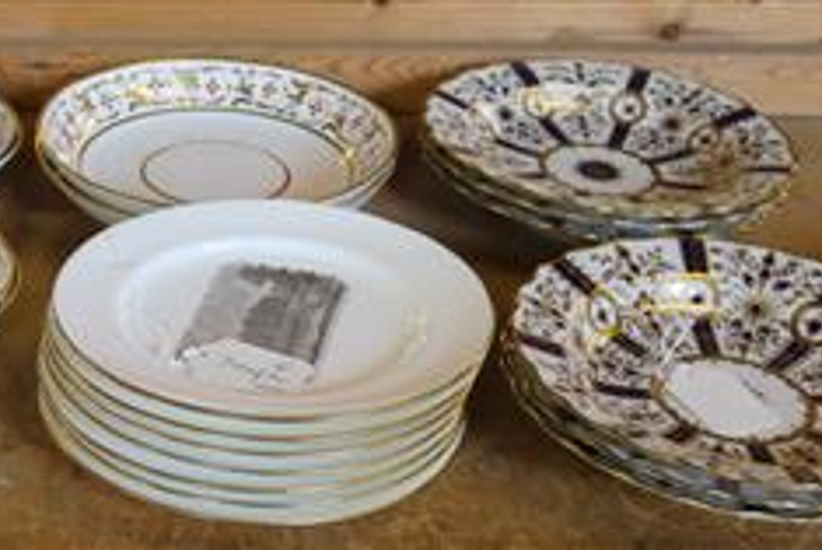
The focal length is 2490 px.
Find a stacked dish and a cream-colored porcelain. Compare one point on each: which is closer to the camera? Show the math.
Stacked dish: at (260, 359), depth: about 108.0 cm
Cream-colored porcelain: at (215, 138), depth: about 131.7 cm
Comparison: 108.0 < 131.7
Closer to the camera: stacked dish
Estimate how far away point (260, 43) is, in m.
1.375
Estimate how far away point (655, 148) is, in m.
1.306
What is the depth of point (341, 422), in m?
1.022
